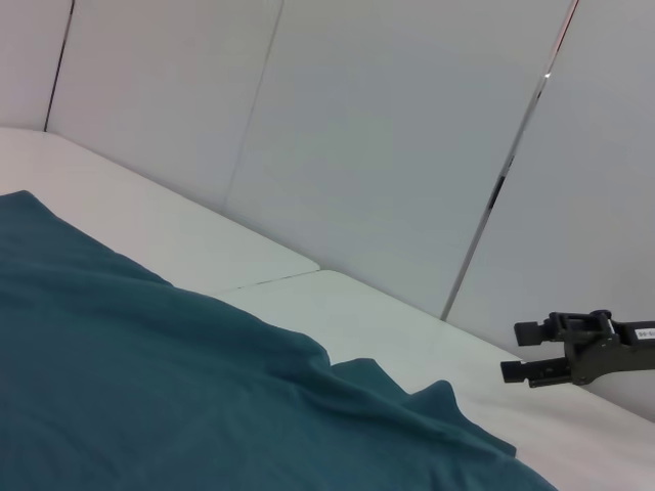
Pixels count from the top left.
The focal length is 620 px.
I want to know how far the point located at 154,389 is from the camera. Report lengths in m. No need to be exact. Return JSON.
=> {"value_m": 0.43}
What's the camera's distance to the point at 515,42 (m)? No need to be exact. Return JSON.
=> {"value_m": 0.75}
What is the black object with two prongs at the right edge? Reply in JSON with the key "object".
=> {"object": "robot gripper"}
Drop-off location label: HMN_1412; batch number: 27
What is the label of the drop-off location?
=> The drop-off location label is HMN_1412.
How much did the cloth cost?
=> Can't tell from the photo.
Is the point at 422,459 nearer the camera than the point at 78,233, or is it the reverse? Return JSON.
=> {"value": "point at 422,459"}
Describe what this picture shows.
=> A rumpled dark teal cloth lies on a white surface in front of pale wall panels, with a black two-fingered gripper reaching in from the right.
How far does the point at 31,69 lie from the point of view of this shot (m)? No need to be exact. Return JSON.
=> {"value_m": 1.02}
